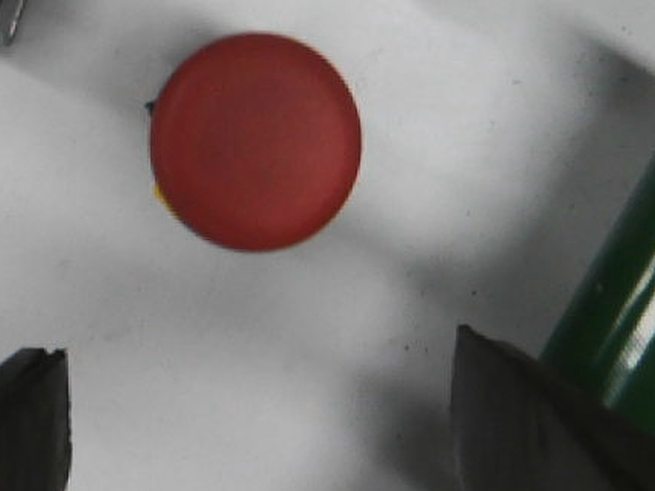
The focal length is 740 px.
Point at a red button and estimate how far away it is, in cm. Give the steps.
Location: (256, 119)
Opposite edges: (256, 34), (256, 250)
Size in the image = 250 − 34 = 216 px
Real size ≈ 3.9 cm
Distance = focal length × real size / size in the image = 740 × 3.9 / 216 = 13.4 cm
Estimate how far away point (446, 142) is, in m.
0.21
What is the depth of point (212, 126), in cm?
13.2
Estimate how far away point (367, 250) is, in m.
0.22
